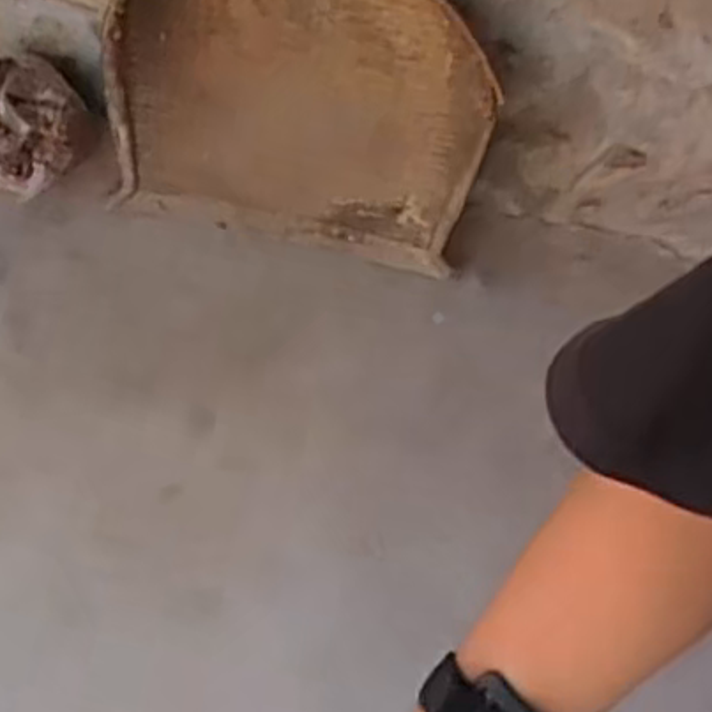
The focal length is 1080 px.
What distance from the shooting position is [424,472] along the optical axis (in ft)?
5.336

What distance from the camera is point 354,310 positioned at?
5.630 ft

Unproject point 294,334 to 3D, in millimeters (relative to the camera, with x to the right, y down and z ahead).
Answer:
(-97, -34, 1693)

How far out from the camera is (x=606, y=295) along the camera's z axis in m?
1.763

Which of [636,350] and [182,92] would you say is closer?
[636,350]

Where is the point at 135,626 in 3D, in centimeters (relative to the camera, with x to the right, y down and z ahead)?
(-28.8, 35.0, 143.1)

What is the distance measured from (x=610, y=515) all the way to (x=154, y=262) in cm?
137.2

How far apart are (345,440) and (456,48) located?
0.597 m

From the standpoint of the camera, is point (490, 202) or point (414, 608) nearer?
point (414, 608)

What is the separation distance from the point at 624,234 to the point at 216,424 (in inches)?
30.60

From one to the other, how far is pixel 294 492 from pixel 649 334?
125.9 cm

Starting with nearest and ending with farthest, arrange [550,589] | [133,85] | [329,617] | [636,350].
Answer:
1. [636,350]
2. [550,589]
3. [329,617]
4. [133,85]

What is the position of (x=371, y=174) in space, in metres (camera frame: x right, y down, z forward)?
(0.027, -0.299, 1.760)

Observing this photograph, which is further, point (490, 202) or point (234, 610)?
point (490, 202)

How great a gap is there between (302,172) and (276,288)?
20.7 centimetres

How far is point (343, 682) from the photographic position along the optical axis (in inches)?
56.05

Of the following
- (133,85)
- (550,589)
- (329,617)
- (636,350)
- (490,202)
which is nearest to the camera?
(636,350)

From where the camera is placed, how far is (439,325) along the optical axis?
1695 millimetres

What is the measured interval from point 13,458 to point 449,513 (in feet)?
2.036

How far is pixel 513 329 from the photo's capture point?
1.695 metres

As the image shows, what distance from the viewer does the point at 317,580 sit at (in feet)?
4.750

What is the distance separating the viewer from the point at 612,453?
411 mm

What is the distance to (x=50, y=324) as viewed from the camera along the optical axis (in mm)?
1638
